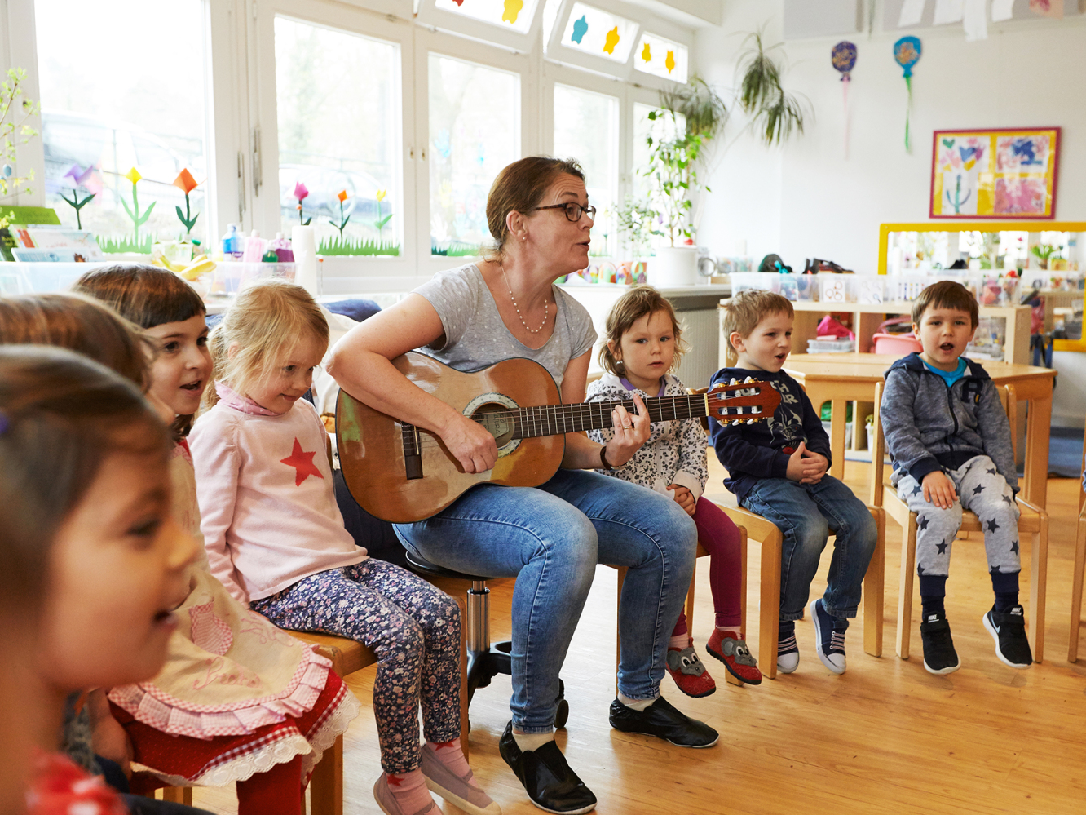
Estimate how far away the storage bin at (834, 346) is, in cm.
467.2
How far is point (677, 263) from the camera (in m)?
5.492
